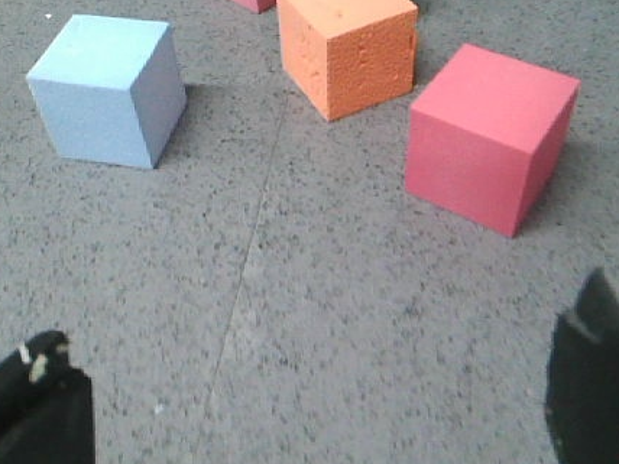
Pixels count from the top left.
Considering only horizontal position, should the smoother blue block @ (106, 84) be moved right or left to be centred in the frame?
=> Right.
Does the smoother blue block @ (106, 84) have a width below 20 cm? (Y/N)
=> Y.
